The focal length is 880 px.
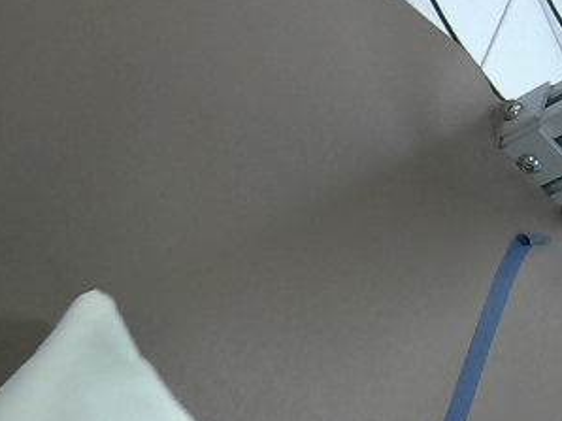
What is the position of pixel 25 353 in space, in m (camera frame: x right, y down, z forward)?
(-0.071, 0.040, 0.242)

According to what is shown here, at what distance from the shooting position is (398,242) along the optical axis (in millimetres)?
348

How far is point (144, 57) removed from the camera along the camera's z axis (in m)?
0.30

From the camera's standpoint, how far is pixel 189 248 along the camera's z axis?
0.29 m

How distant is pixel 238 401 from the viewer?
277 millimetres

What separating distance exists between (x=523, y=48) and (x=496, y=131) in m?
0.28

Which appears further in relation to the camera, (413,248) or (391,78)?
(391,78)

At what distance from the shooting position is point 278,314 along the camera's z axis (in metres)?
0.30

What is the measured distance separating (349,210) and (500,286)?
84 mm

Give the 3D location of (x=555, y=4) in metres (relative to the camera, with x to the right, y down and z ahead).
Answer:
(0.219, -0.163, 0.716)

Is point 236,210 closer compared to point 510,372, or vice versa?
point 236,210

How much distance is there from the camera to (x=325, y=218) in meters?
0.33

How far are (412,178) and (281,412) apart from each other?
126mm

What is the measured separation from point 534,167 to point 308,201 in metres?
0.13

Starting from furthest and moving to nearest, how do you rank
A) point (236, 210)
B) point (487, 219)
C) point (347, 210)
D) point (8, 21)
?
point (487, 219)
point (347, 210)
point (236, 210)
point (8, 21)

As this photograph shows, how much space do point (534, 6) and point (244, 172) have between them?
457mm

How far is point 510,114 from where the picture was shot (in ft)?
1.34

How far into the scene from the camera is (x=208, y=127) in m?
0.31

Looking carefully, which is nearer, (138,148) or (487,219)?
(138,148)

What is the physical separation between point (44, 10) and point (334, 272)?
13.5 cm

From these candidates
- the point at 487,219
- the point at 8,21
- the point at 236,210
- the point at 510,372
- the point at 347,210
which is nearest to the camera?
the point at 8,21

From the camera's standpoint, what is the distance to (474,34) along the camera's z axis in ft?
2.06

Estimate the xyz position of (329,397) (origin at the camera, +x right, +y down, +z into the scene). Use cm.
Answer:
(1.7, 6.5, 30.0)
